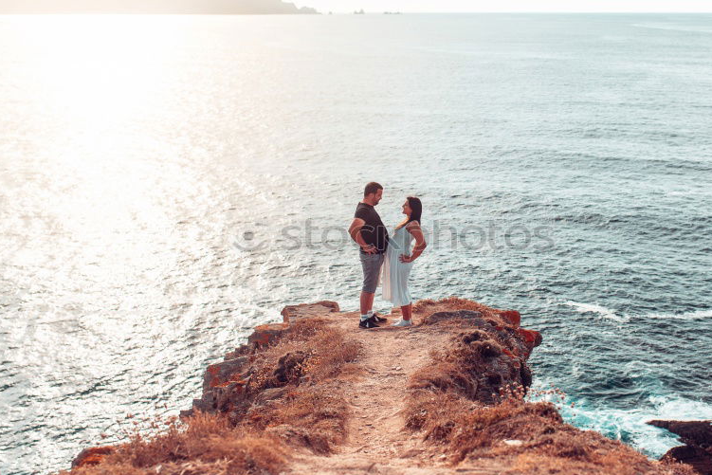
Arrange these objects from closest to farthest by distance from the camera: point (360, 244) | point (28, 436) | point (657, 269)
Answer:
1. point (360, 244)
2. point (28, 436)
3. point (657, 269)

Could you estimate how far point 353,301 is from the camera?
32236mm

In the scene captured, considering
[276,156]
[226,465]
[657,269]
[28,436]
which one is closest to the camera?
[226,465]

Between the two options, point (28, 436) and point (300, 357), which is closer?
point (300, 357)

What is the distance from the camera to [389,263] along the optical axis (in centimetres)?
1702

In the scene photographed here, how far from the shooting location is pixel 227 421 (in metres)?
12.4

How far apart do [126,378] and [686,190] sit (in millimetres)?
40814

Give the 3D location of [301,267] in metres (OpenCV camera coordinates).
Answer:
(-3.07, 1.74, 37.24)

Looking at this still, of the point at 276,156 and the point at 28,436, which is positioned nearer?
the point at 28,436

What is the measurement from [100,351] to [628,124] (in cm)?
6172

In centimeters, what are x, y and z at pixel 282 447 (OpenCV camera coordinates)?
(-124, 355, 1097)

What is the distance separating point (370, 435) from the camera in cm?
1270

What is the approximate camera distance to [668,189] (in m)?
47.6

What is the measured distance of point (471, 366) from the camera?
51.4ft

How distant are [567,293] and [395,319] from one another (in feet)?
51.0

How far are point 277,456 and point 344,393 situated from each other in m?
4.18

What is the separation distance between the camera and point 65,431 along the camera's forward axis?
24.3 meters

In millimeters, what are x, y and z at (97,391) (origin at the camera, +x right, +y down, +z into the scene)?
(-10392, 6189, 26611)

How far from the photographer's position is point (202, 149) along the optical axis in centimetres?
6733

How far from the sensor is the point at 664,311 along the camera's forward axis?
1175 inches

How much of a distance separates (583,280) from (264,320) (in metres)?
16.7

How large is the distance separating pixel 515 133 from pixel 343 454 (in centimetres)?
6317

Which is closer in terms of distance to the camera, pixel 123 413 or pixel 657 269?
pixel 123 413
